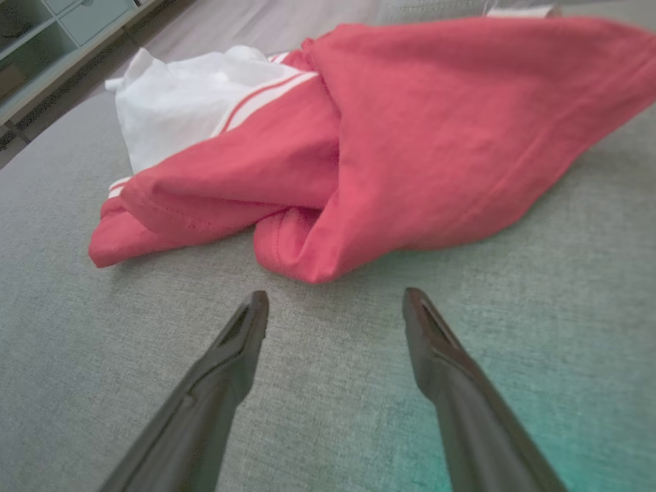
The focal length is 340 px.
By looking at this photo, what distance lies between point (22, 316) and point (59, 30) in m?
2.076

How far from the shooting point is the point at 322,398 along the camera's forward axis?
4.90 inches

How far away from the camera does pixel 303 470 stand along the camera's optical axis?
114 mm

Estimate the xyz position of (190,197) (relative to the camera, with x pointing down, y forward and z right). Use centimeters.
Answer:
(-2.3, 16.1, -6.5)

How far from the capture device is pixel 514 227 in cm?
13.5

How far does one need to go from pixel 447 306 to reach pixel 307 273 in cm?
5.5

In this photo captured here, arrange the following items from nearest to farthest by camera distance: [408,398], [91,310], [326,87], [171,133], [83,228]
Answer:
1. [408,398]
2. [326,87]
3. [91,310]
4. [171,133]
5. [83,228]

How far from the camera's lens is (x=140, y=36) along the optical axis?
217.3 centimetres

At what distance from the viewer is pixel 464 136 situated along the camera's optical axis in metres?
0.132

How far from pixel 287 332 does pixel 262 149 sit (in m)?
0.081

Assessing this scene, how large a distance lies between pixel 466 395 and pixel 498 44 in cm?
12.6

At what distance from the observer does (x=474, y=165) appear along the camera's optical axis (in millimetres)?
129

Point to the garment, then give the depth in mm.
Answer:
[344,151], 132 mm

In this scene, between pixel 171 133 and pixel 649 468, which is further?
pixel 171 133

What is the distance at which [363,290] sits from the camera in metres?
0.142

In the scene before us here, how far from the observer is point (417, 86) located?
139mm

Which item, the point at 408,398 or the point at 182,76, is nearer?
the point at 408,398

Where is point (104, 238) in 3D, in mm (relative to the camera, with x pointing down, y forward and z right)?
(-4, 189, -125)
